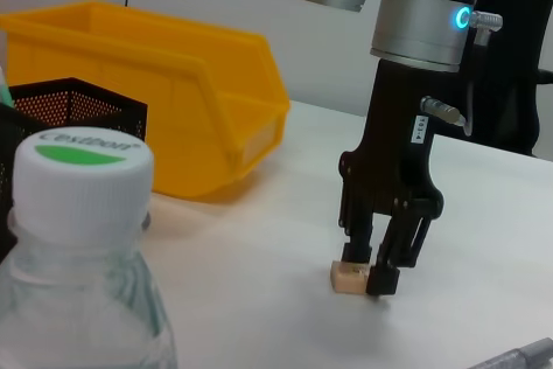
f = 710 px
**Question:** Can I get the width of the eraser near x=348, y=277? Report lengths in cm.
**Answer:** about 2.4 cm

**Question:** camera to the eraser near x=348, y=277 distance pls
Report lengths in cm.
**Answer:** about 46.4 cm

